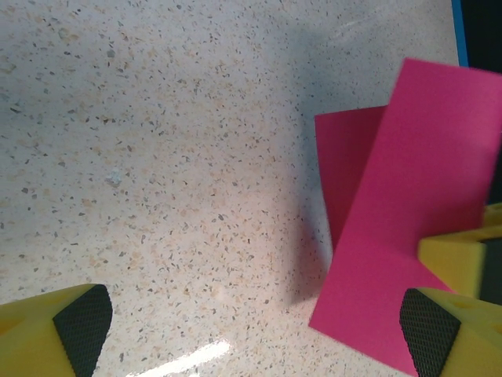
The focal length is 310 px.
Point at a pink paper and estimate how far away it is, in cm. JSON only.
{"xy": [424, 184], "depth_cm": 18.4}
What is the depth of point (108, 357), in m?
0.156
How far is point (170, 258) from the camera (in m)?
0.183
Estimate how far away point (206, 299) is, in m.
0.195
